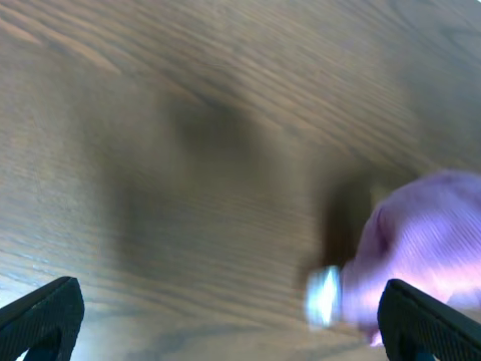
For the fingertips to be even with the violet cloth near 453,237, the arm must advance 105 mm.
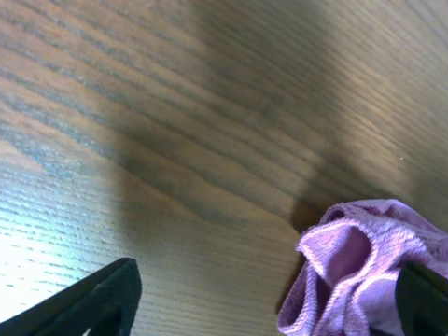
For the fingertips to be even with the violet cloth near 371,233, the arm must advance 54 mm.
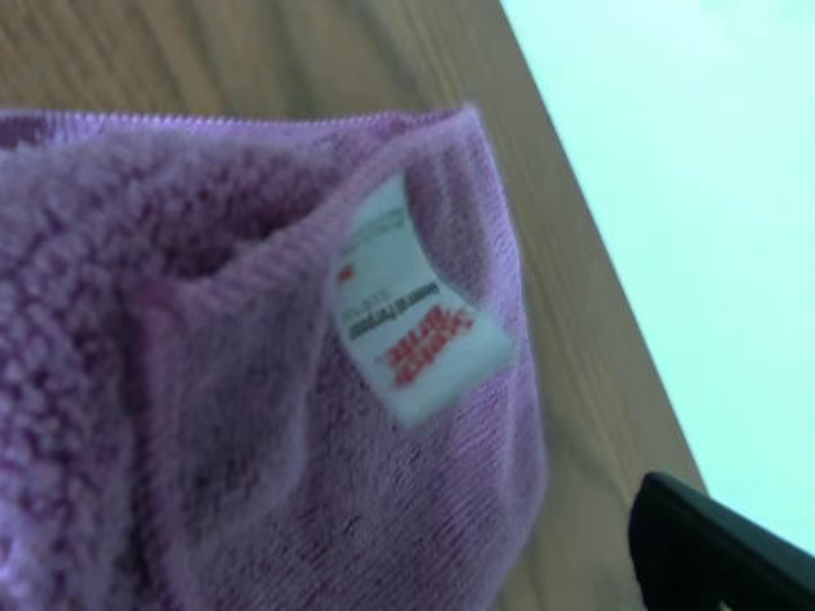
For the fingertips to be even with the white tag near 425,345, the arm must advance 78 mm.
